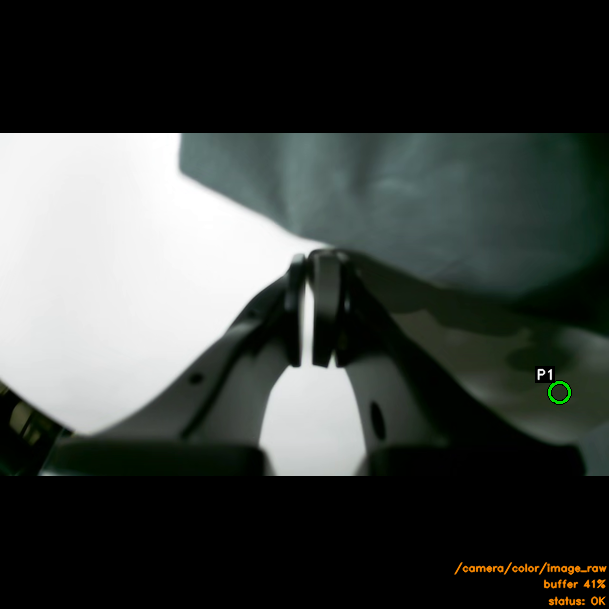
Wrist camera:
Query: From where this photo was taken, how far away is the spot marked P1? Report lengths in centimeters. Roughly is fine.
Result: 13 cm.
